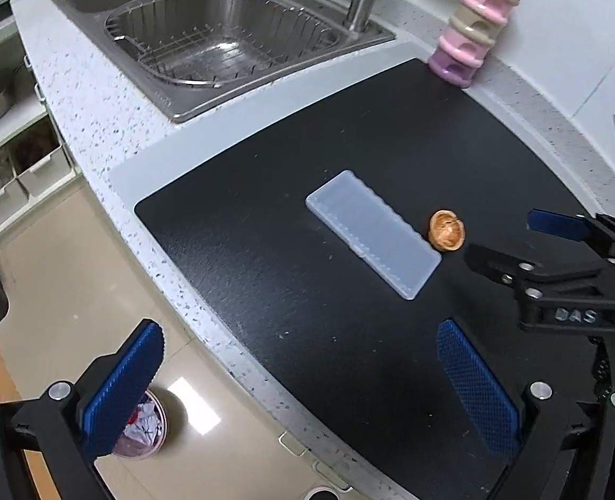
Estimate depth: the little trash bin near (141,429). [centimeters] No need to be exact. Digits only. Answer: 73
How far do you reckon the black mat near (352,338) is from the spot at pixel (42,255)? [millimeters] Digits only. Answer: 1243
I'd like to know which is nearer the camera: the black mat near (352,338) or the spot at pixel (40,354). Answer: black mat near (352,338)
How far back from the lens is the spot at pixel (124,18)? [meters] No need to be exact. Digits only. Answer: 0.38
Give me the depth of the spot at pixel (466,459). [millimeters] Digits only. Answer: 185
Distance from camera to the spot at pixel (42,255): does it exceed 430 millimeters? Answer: Yes
